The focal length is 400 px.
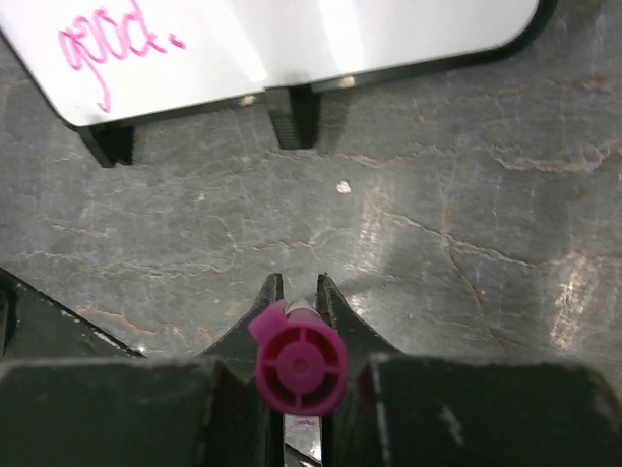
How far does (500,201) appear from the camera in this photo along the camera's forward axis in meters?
0.171

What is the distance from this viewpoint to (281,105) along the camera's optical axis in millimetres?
182

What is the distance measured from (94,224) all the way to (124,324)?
0.271 ft

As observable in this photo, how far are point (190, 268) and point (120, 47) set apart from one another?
5.30 inches

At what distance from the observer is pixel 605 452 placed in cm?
3.1

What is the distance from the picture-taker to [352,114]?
0.203 meters

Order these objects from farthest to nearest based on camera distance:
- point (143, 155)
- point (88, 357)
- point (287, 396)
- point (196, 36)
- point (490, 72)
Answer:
1. point (88, 357)
2. point (143, 155)
3. point (196, 36)
4. point (490, 72)
5. point (287, 396)

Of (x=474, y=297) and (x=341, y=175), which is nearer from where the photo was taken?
(x=474, y=297)

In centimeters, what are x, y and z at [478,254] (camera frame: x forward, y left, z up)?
(17.6, -7.4, -0.9)

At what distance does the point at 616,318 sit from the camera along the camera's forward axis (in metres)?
0.153

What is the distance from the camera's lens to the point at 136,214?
0.934 ft

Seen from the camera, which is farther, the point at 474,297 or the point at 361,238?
the point at 361,238

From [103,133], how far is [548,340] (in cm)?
28.0

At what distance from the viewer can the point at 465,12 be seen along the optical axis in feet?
0.468

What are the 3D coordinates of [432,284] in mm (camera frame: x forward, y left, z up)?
(186, -57, -24)

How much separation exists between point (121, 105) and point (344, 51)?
150mm

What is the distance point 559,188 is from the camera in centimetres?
16.0

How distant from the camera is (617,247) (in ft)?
0.498

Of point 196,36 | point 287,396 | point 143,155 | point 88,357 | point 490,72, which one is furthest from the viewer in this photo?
point 88,357

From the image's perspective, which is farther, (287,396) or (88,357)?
(88,357)

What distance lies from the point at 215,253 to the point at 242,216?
0.032m

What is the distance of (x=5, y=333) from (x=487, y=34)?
17.63 inches

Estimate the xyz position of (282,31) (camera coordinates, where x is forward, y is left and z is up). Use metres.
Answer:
(0.174, 0.013, 0.088)
